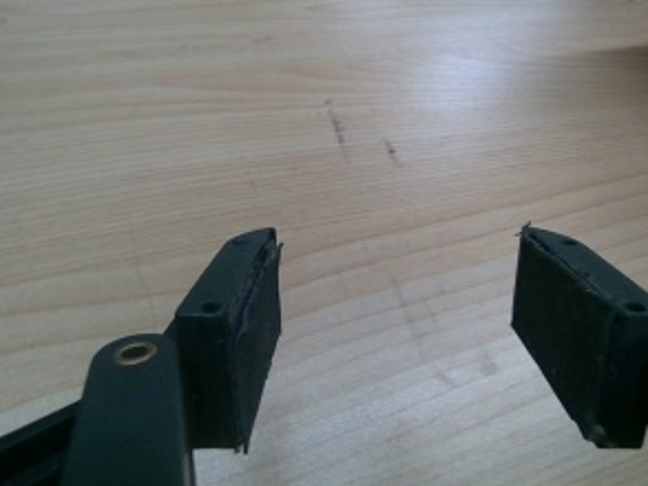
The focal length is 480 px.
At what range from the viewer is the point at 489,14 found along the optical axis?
0.289m

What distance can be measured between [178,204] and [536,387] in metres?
0.149

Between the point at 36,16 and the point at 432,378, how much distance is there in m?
0.265

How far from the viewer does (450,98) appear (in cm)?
24.1

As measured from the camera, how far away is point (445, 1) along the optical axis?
29.3 centimetres

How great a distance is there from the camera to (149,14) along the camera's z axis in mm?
262

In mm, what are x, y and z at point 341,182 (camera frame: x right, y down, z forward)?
(8, -26, 205)

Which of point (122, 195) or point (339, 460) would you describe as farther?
point (122, 195)

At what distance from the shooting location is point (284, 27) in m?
0.265

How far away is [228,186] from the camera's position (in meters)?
0.199

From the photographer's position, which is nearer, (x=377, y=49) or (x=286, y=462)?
(x=286, y=462)

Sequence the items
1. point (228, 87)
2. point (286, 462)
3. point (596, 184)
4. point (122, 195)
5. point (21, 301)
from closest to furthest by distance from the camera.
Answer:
point (286, 462) → point (21, 301) → point (122, 195) → point (596, 184) → point (228, 87)

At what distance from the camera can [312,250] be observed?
185 millimetres

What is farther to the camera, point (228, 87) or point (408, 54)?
point (408, 54)

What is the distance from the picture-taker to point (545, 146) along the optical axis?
22.5 cm

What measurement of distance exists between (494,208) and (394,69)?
9.8 cm

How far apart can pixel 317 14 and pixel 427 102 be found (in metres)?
0.091

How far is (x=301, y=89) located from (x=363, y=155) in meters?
0.052

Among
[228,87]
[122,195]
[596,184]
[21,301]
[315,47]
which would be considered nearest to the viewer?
[21,301]

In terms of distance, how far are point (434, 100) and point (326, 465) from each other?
0.581ft

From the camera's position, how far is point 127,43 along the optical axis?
0.810 feet

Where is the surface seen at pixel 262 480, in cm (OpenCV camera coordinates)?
(-1.8, 6.9, 14.0)

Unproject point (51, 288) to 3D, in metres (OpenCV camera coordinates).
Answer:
(-0.094, 0.016, 0.170)
